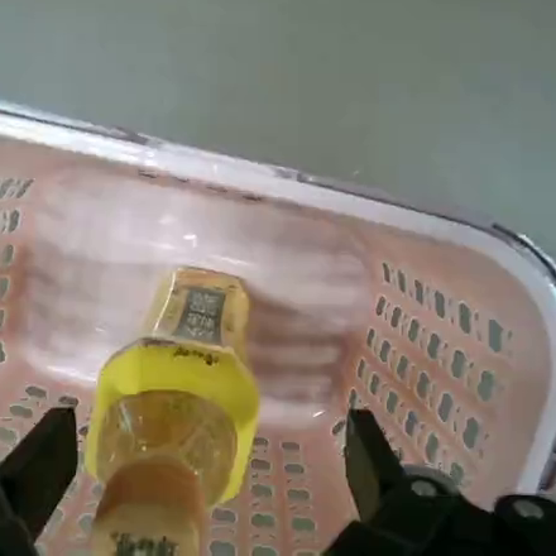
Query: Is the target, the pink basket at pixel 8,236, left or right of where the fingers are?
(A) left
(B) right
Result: (A)
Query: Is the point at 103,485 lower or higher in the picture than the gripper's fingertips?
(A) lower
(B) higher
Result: (A)
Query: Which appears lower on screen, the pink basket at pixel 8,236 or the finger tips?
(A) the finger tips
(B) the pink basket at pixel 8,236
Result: (A)
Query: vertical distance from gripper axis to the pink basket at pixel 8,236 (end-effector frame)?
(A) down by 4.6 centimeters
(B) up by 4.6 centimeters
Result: (B)
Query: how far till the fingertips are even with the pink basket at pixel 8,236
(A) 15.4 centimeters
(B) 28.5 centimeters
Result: (A)
